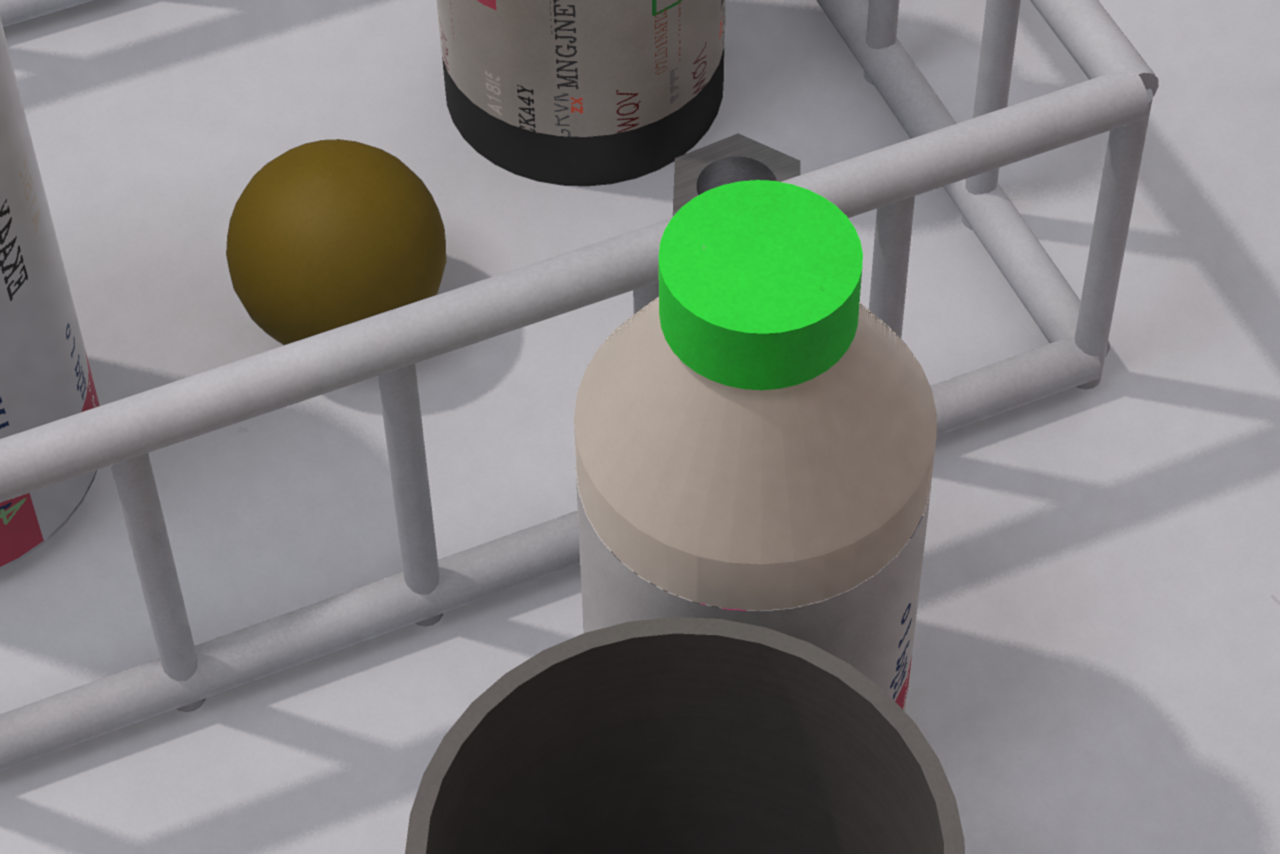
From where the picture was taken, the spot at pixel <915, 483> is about 44.2 cm away.
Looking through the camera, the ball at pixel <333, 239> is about 54.0 cm away.
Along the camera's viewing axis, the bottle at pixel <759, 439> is 42.7 cm out.
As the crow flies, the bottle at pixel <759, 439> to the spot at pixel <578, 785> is 7.1 cm.
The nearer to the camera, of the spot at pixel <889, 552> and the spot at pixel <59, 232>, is the spot at pixel <889, 552>.
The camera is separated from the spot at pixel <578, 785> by 46.0 cm.
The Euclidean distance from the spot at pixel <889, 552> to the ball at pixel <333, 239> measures 14.5 cm.
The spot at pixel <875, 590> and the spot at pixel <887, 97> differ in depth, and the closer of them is the spot at pixel <875, 590>.
